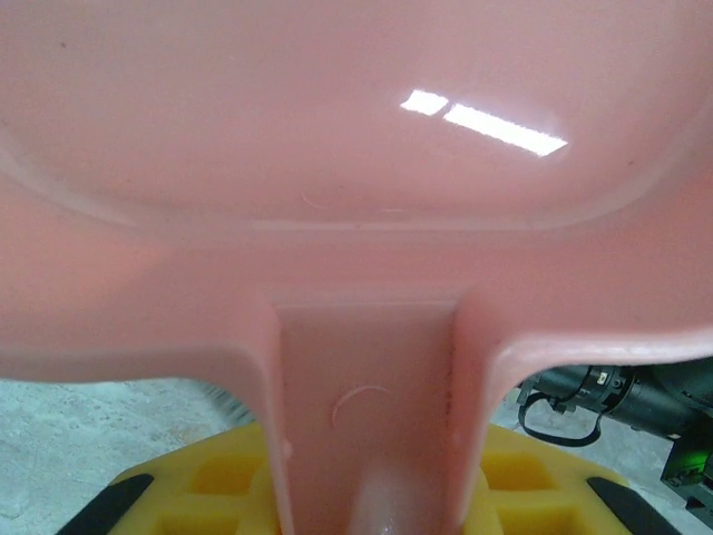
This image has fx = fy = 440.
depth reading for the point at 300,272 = 2 inches.
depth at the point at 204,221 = 3 inches.
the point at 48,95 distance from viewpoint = 3 inches.
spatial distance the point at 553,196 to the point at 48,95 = 3 inches.
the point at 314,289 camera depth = 2 inches.
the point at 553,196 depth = 3 inches.
